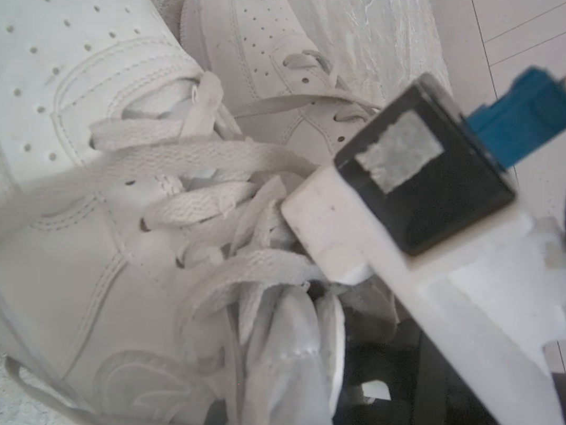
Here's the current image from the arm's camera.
Operator: What's the range from the camera to the spot at pixel (310, 259) in cm?
Robot: 9.3
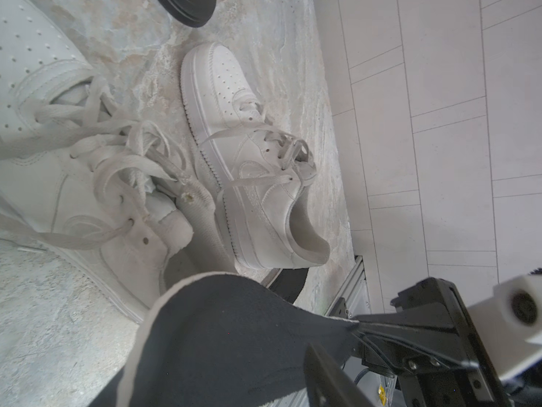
Operator: What's the range from the camera to the spot at pixel (266, 156) in cm?
Robot: 26.8
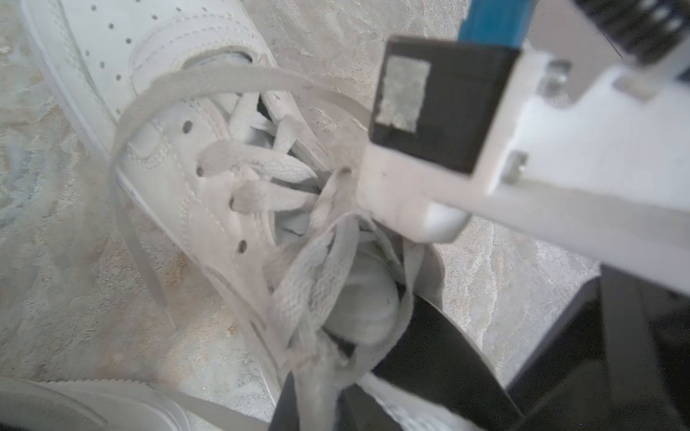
Operator: What's the range from the camera to the spot at pixel (20, 312) in cm?
Robot: 16.8
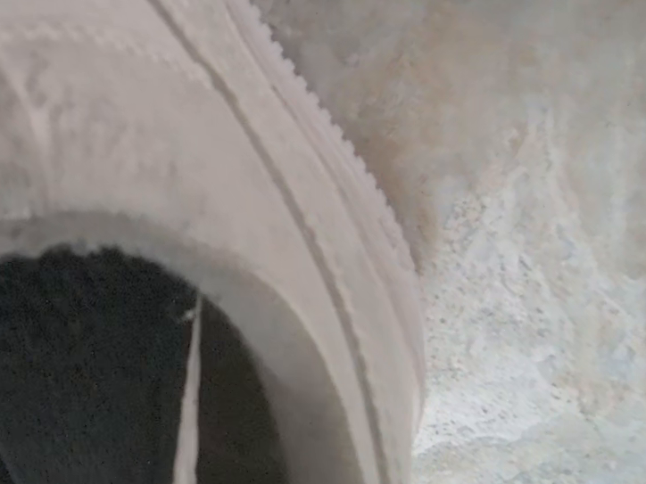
Operator: What's the range from the camera to the spot at pixel (347, 110) in cm?
Robot: 17.2
